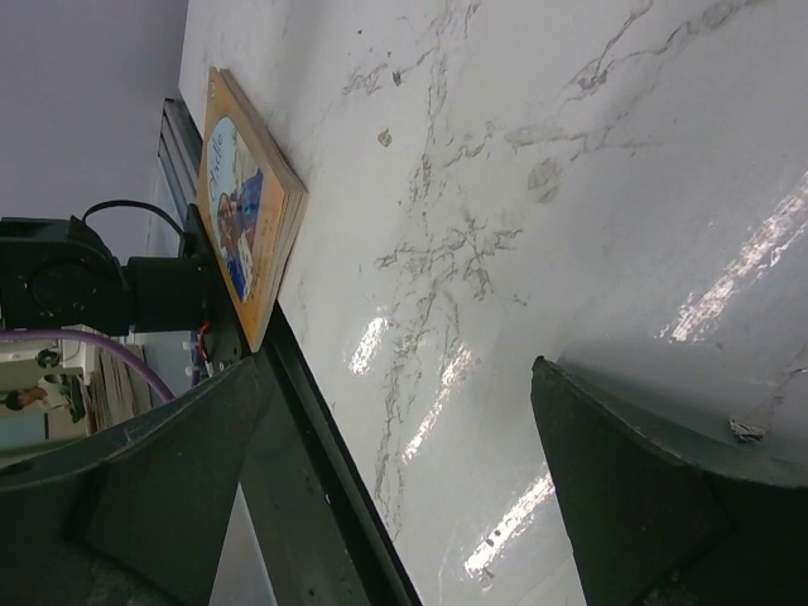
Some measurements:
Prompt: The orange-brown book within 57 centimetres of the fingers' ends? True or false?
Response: True

